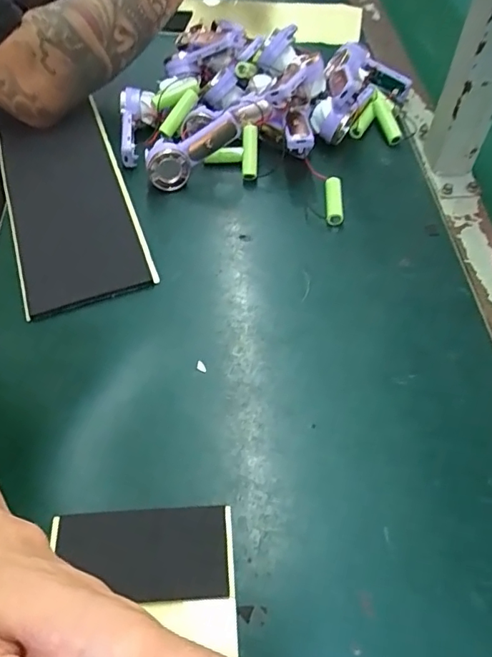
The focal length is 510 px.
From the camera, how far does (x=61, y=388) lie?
36.7 cm

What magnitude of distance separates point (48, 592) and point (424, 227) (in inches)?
15.71

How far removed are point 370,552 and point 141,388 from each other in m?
0.185

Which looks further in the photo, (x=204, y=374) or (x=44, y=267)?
(x=44, y=267)

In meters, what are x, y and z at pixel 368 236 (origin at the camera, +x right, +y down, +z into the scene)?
(0.109, -0.082, 0.452)

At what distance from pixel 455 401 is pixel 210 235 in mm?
244

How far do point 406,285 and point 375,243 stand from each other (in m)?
0.057

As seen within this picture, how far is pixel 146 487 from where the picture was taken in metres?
0.324

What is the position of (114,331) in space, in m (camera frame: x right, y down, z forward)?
(-0.101, 0.002, 0.390)

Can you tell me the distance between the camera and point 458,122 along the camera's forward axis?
1.469 feet

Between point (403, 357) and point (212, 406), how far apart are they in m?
0.143

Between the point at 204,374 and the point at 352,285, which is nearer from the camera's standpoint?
the point at 204,374

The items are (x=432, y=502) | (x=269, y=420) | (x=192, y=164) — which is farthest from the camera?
(x=192, y=164)

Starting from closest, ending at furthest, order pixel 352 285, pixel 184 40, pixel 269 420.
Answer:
pixel 269 420, pixel 352 285, pixel 184 40

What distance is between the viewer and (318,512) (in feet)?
1.029

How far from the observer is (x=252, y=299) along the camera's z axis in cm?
41.0

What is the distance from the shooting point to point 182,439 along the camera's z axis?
0.344 metres

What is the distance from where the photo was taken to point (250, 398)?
0.359m

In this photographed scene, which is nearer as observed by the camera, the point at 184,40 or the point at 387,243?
the point at 387,243

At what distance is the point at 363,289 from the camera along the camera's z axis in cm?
40.8

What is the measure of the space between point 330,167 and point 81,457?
13.70 inches

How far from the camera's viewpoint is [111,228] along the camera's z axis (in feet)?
1.522

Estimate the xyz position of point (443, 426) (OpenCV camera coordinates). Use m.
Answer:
(0.134, 0.066, 0.346)
